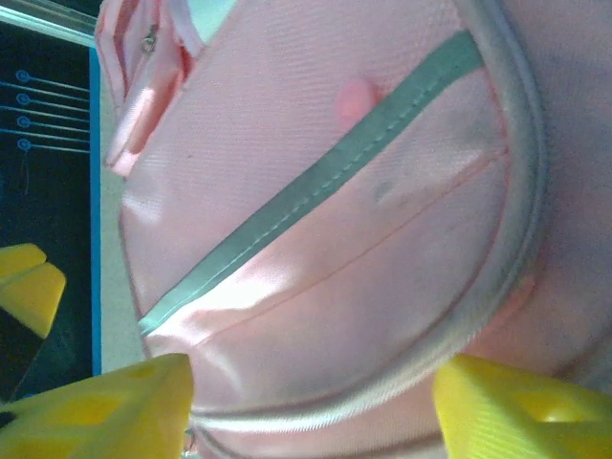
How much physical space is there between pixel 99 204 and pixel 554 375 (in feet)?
2.424

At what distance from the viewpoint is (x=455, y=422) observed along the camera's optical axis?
0.082 m

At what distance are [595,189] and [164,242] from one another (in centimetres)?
17.9

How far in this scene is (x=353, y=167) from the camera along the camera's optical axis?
4.33 inches

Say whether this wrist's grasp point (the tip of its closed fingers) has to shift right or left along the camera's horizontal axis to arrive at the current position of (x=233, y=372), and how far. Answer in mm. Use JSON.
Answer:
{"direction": "left", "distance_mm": 31}

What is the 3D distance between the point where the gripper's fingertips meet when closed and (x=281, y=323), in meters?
0.040

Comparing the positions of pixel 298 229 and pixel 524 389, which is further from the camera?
pixel 298 229

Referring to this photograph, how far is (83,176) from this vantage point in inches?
26.64

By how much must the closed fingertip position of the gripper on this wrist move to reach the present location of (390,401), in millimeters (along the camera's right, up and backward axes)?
(23, -15, -16)

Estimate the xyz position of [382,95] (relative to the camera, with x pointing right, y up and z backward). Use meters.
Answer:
(0.021, 0.038, -0.104)

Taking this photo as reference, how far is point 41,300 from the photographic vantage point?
0.195 m

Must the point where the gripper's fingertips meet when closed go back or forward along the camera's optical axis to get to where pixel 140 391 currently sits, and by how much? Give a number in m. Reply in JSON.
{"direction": "back", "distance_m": 0.022}

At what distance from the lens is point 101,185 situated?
0.604 metres

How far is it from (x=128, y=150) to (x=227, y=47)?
112 mm

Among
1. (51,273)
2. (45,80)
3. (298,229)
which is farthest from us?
(45,80)

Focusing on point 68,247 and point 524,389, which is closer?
point 524,389

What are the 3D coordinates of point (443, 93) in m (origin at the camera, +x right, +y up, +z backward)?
(0.033, 0.035, -0.092)

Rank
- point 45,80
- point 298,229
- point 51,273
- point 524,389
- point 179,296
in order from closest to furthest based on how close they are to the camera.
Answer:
point 524,389 < point 298,229 < point 179,296 < point 51,273 < point 45,80

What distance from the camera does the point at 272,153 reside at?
0.138 m

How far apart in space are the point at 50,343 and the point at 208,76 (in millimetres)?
685

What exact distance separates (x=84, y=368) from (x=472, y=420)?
0.791 meters

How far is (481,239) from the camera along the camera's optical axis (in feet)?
0.286

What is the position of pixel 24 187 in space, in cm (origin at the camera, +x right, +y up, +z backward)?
(-47.0, 7.6, -61.5)

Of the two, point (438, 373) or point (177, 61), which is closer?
point (438, 373)

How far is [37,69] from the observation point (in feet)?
2.037

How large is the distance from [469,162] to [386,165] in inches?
0.88

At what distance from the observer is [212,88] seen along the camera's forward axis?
16.6cm
